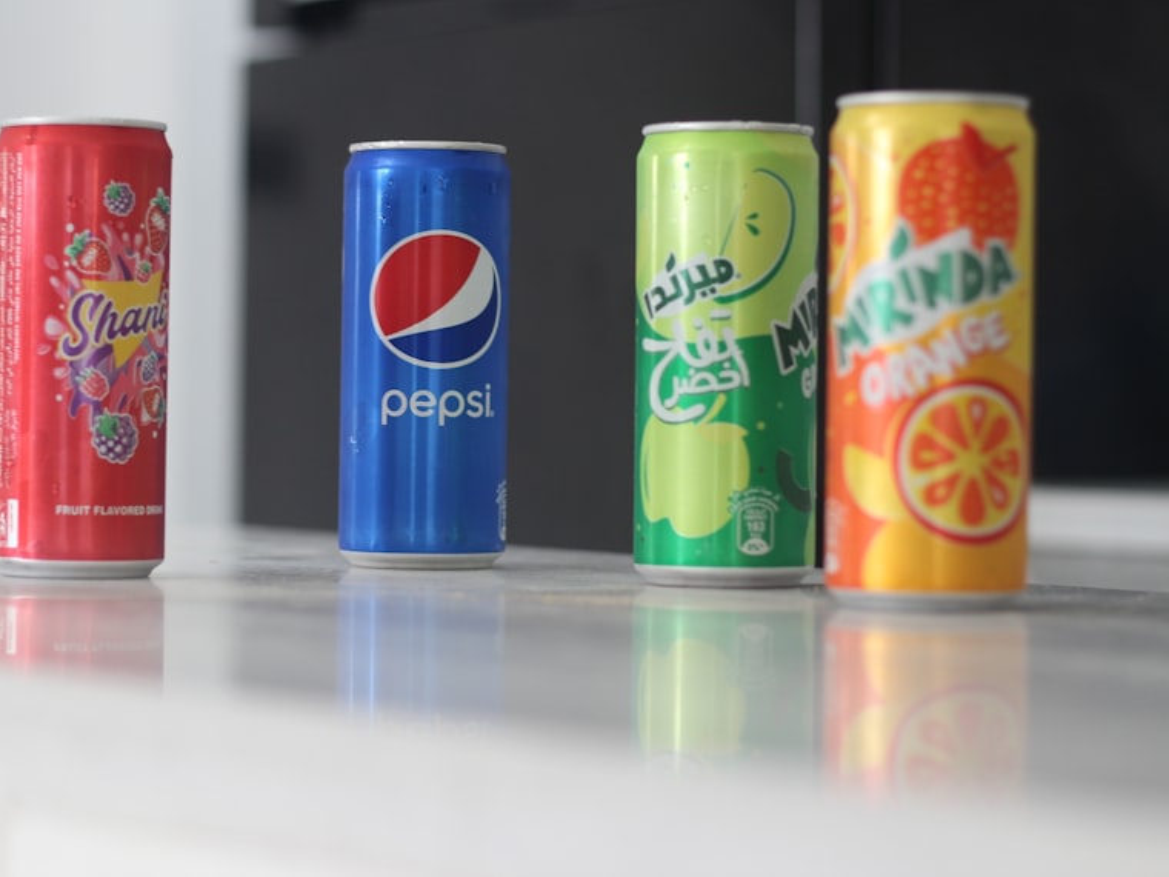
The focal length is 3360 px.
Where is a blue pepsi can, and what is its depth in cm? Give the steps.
Location: (425, 356)
Endpoints: (422, 565), (425, 143)
Size in the image = √((425 - 422)² + (565 - 143)²) = 422 px
Real size ≈ 14.0 cm
Depth = focal length · real size / size in the image = 3360 · 14.0 / 422 = 111.5 cm
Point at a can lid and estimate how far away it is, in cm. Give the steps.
Location: (932, 97)
Endpoints: (839, 97), (1029, 99)
Size in the image = √((1029 - 839)² + (99 - 97)²) = 190 px
Real size ≈ 5.5 cm
Depth = focal length · real size / size in the image = 3360 · 5.5 / 190 = 97.3 cm
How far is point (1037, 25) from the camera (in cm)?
190.4
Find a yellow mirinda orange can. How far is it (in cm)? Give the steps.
Location: (929, 350)
Endpoints: (925, 603), (934, 91)
Size in the image = √((934 - 925)² + (603 - 91)²) = 512 px
Real size ≈ 14.8 cm
Depth = focal length · real size / size in the image = 3360 · 14.8 / 512 = 97.1 cm
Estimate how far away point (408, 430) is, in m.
1.11
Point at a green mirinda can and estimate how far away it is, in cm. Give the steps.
Location: (723, 353)
Endpoints: (723, 583), (728, 122)
Size in the image = √((728 - 723)² + (583 - 122)²) = 461 px
Real size ≈ 14.4 cm
Depth = focal length · real size / size in the image = 3360 · 14.4 / 461 = 105.0 cm
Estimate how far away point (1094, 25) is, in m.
1.93
